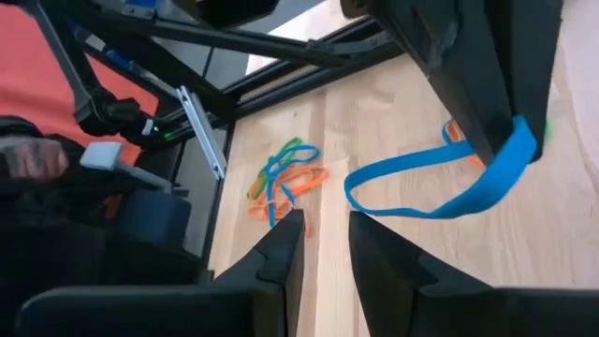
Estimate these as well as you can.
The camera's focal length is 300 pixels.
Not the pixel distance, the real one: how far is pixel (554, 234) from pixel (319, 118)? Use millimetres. Looks like 277mm.
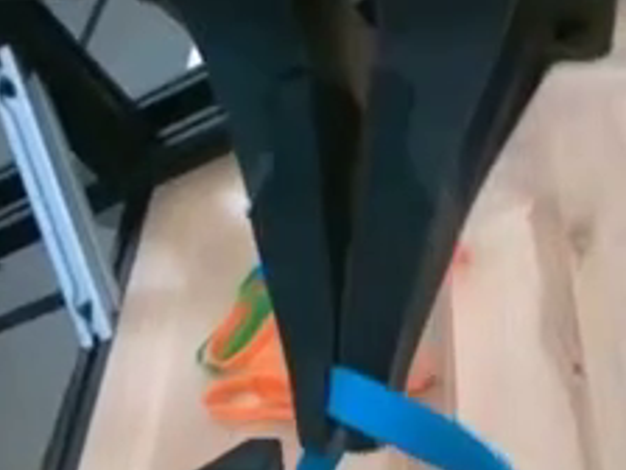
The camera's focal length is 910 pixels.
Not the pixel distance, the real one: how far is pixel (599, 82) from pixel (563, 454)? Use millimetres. Looks like 177mm.
